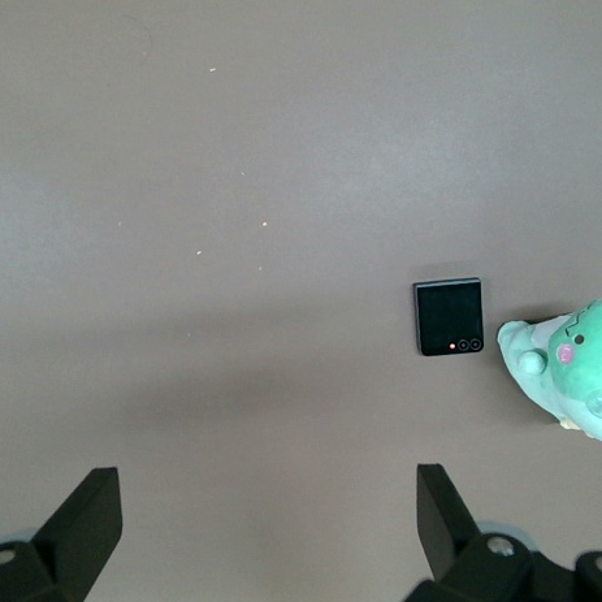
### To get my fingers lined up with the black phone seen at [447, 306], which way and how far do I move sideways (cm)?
17.7 centimetres to the right.

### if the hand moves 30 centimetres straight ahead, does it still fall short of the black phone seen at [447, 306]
Yes.

